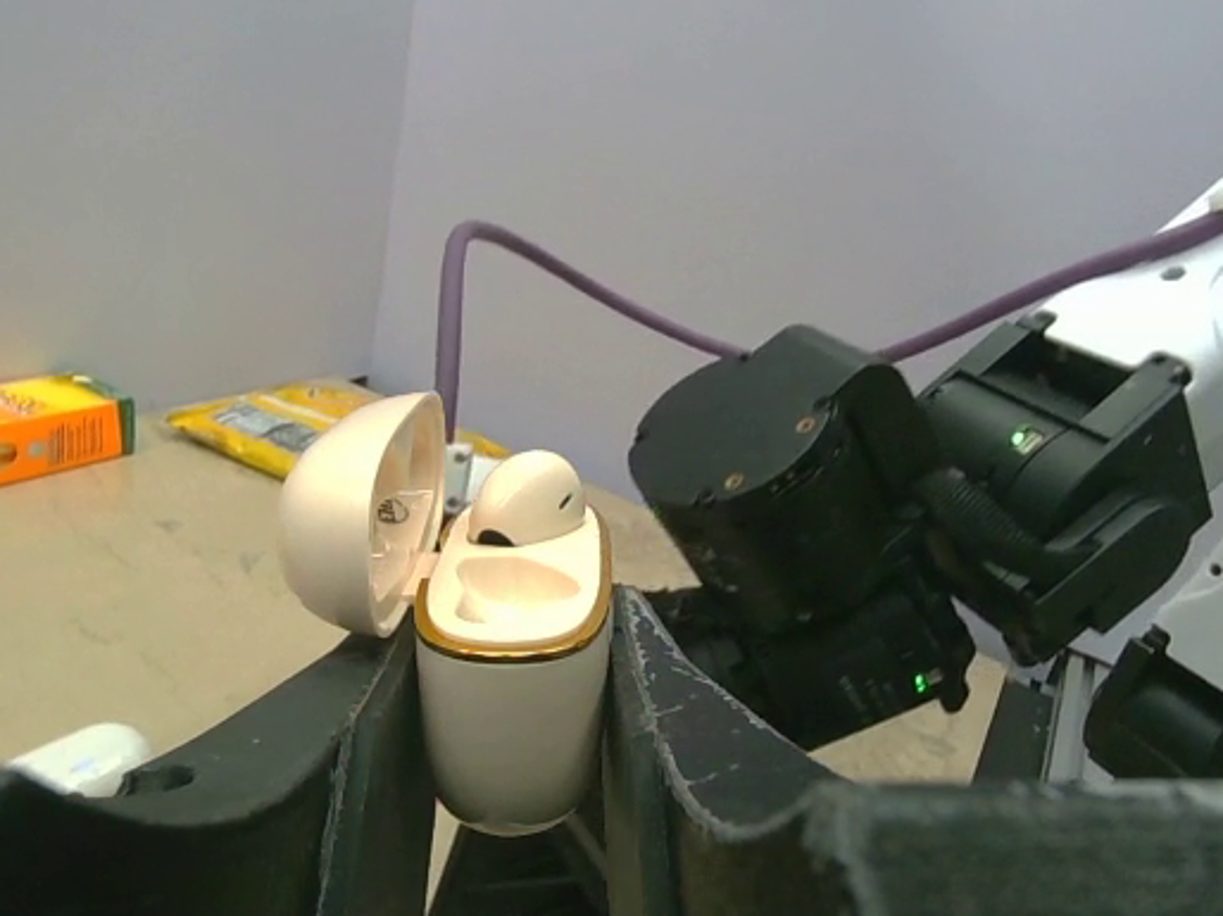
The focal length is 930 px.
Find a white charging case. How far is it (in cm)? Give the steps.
Location: (515, 619)
Endpoints: (347, 415), (594, 762)
Apparent span = √((594 − 347)² + (762 − 415)²) = 426 px
Physical span ≈ 5.1 cm
Distance = focal length × physical span ÷ apparent span = 930 × 5.1 ÷ 426 = 11.1 cm
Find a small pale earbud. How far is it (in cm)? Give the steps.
Location: (529, 500)
Endpoints: (477, 498), (584, 498)
Apparent span = 584 − 477 = 107 px
Physical span ≈ 1.5 cm
Distance = focal length × physical span ÷ apparent span = 930 × 1.5 ÷ 107 = 13.0 cm
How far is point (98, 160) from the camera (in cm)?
69.4
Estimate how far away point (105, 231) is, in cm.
71.9
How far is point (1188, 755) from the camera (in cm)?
38.7
